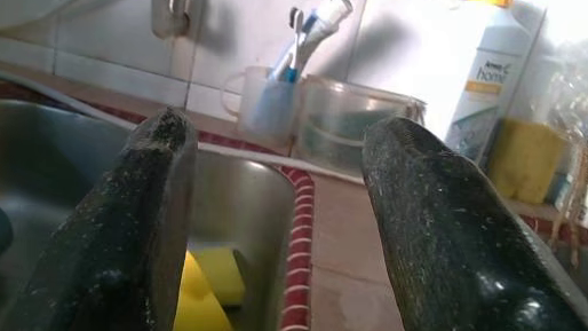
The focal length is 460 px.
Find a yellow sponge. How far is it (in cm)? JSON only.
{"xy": [219, 265], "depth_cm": 50.7}
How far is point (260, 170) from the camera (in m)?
0.505
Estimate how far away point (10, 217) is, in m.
0.536
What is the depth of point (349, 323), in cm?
27.8
